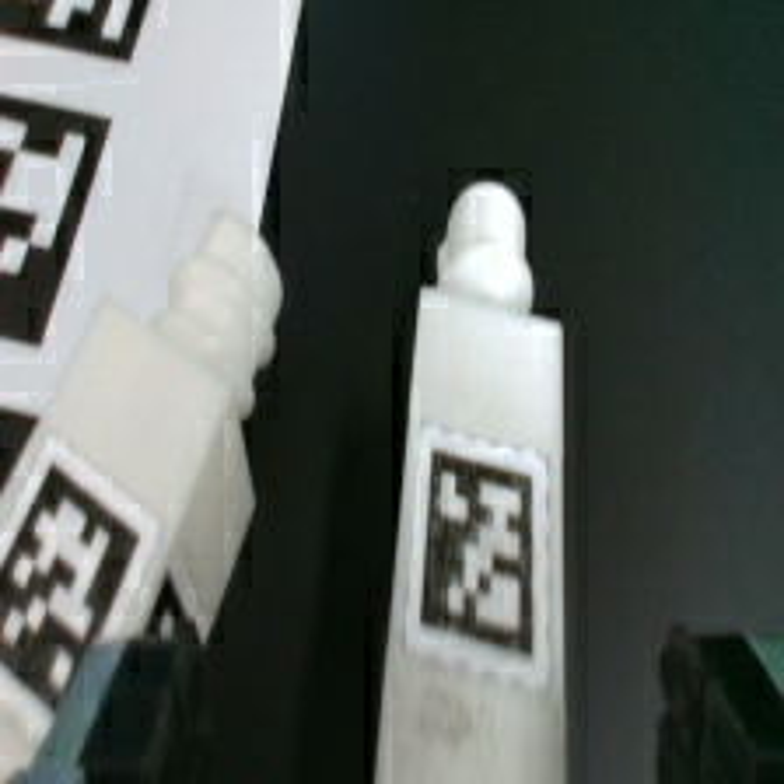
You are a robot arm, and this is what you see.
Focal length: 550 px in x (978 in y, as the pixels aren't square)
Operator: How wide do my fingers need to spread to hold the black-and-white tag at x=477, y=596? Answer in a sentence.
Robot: Edge to edge, the black-and-white tag at x=477, y=596 spans 2.4 centimeters.
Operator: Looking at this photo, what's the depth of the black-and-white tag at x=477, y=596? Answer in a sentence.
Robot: The black-and-white tag at x=477, y=596 lies at roughly 9.7 centimeters from the camera.
